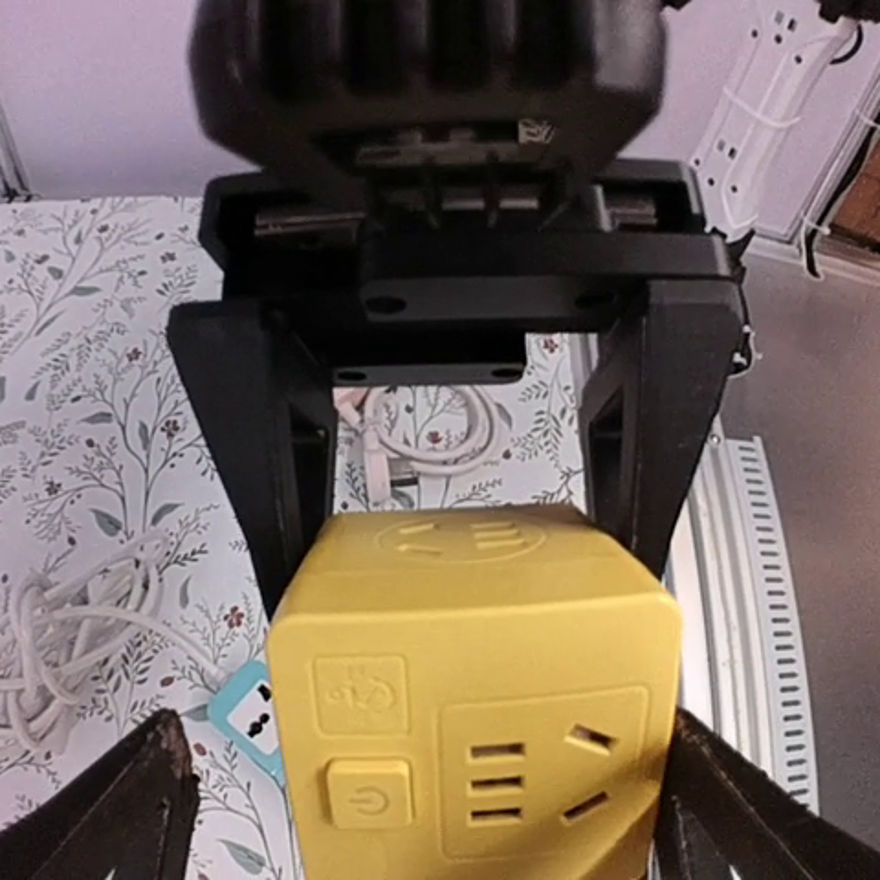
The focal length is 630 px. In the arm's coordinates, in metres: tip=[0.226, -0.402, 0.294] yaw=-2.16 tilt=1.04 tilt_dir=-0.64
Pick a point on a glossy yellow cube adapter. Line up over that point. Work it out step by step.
Glossy yellow cube adapter: pixel (475, 660)
Spot straight below the gripper: (422, 753)
Gap right in the picture ≈ 0.005 m
Gap up in the picture ≈ 0.011 m
Picture right, in the arm's axes = (cos(yaw), sin(yaw)) = (cos(-2.16), sin(-2.16)) = (-0.556, -0.831)
Picture up, in the arm's axes = (-sin(yaw), cos(yaw)) = (0.831, -0.556)
Move = gap right × picture right + gap up × picture up = 0.005 × (-0.556, -0.831) + 0.011 × (0.831, -0.556) = (0.006, -0.010) m
Target = tip + move = (0.226, -0.402) + (0.006, -0.010) = (0.232, -0.412) m
Length of the move = √(0.006² + (-0.010)²) = 0.012 m
Lined up to begin with (within 0.02 m)? 0.012 < 0.02, so yes
